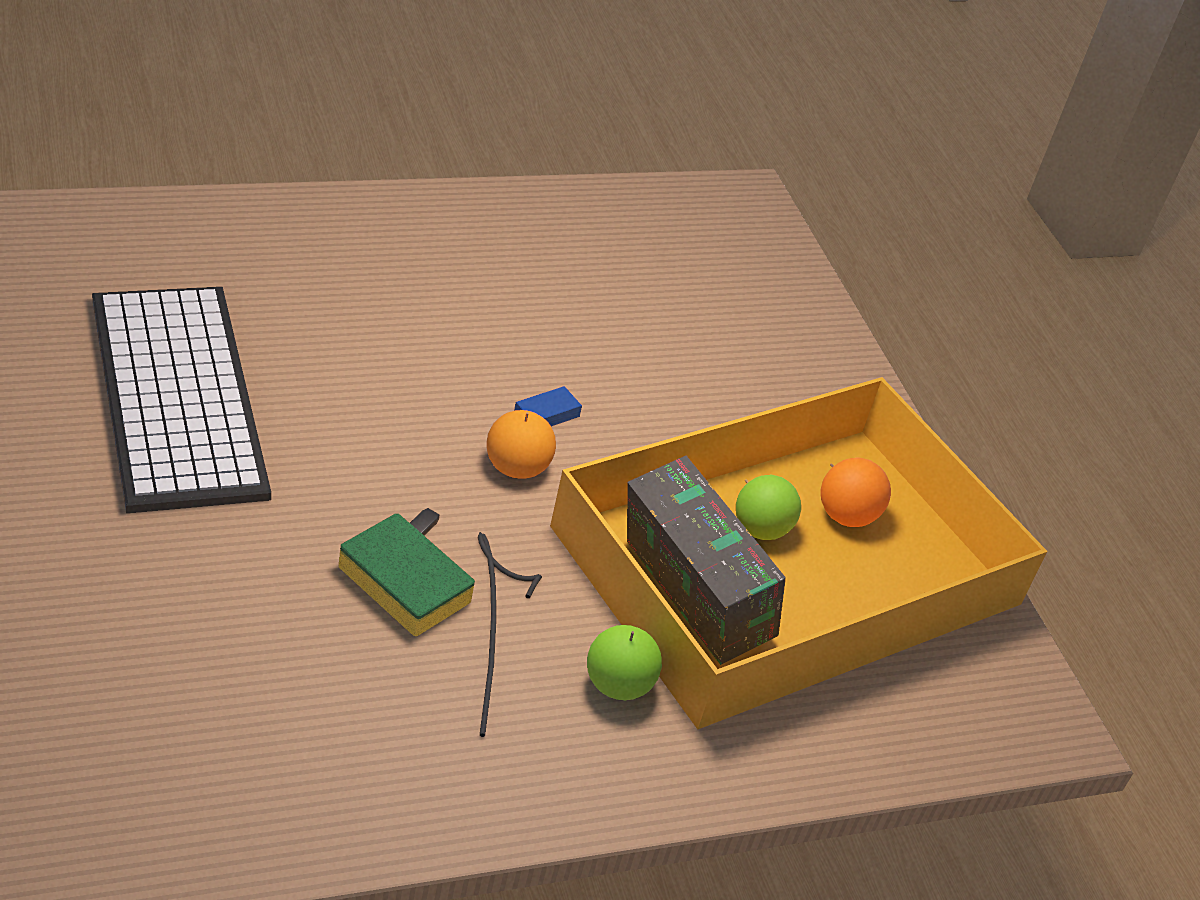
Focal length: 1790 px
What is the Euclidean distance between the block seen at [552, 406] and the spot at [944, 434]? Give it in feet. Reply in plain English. A straight line from the block seen at [552, 406] to the spot at [944, 434] would be 4.0 feet long.
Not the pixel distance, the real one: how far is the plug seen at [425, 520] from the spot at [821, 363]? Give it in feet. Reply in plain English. From the plug seen at [425, 520] to the spot at [821, 363] it is 1.7 feet.
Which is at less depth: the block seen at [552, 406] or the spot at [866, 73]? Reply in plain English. Weighing the block seen at [552, 406] against the spot at [866, 73] for camera distance, the nearer is the block seen at [552, 406].
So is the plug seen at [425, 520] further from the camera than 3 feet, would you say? yes
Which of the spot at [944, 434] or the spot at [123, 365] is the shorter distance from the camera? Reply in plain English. Comparing the spot at [944, 434] and the spot at [123, 365], the smaller distance from the camera belongs to the spot at [123, 365].
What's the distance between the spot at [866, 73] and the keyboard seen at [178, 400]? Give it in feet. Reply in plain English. Measured point to point, the spot at [866, 73] and the keyboard seen at [178, 400] are 7.5 feet apart.
